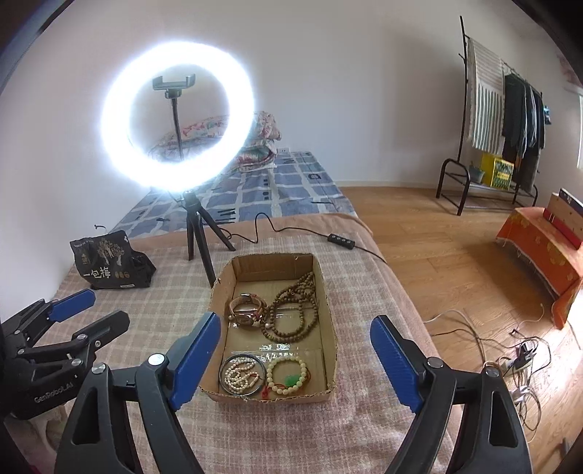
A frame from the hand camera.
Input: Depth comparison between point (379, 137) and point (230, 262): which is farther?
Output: point (379, 137)
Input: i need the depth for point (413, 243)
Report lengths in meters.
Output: 1.101
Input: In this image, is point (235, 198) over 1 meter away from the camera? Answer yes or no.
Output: No
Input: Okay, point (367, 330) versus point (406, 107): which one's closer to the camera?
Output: point (367, 330)
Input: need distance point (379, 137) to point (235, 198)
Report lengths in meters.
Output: 1.334
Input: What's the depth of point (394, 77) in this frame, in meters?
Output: 1.192
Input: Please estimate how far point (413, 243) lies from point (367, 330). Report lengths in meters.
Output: 0.941
